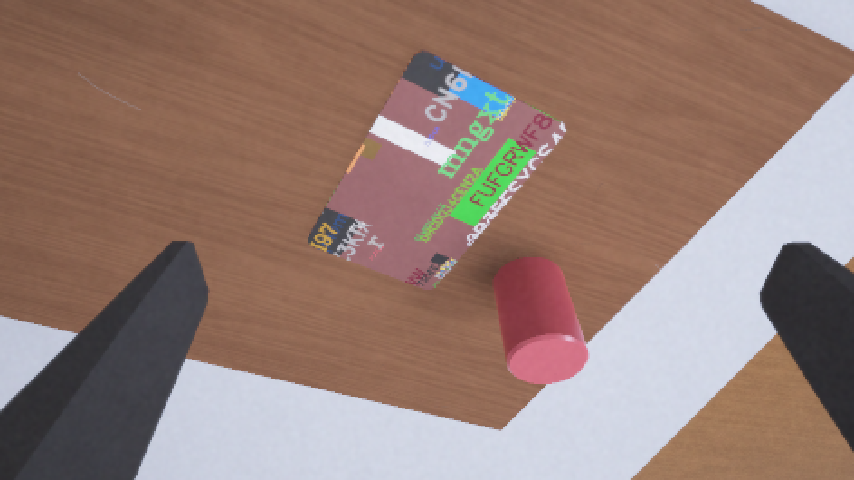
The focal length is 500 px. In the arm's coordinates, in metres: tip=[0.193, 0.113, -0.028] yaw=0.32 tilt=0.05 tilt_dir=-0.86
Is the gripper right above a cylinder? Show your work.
Cylinder: at (538, 321)
Going straight down, the gripper lands at: (454, 95)
Gap right in the image ≈ 0.027 m
Gap up in the image ≈ -0.067 m
Image right, in the arm's axes = (cos(yaw), sin(yaw)) = (cos(0.32), sin(0.32)) = (0.949, 0.315)
Image up, in the arm's axes = (-sin(yaw), cos(yaw)) = (-0.315, 0.949)
Move = gap right × image right + gap up × image up = 0.027 × (0.949, 0.315) + (-0.067) × (-0.315, 0.949) = (0.047, -0.055) m
Goal = tip + move = (0.193, 0.113) + (0.047, -0.055) = (0.240, 0.058) m
Length of the move = √(0.047² + (-0.055)²) = 0.072 m
Lined up (within 0.02 m)? 0.072 ≥ 0.02, so no
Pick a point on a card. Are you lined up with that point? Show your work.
Card: at (433, 172)
Going straight down, the gripper lands at: (454, 95)
Gap right in the image ≈ -0.006 m
Gap up in the image ≈ -0.028 m
Image right, in the arm's axes = (cos(yaw), sin(yaw)) = (cos(0.32), sin(0.32)) = (0.949, 0.315)
Image up, in the arm's axes = (-sin(yaw), cos(yaw)) = (-0.315, 0.949)
Move = gap right × image right + gap up × image up = -0.006 × (0.949, 0.315) + (-0.028) × (-0.315, 0.949) = (0.003, -0.028) m
Goal = tip + move = (0.193, 0.113) + (0.003, -0.028) = (0.196, 0.085) m
Length of the move = √(0.003² + (-0.028)²) = 0.028 m
Lined up (within 0.02 m)? 0.028 ≥ 0.02, so no
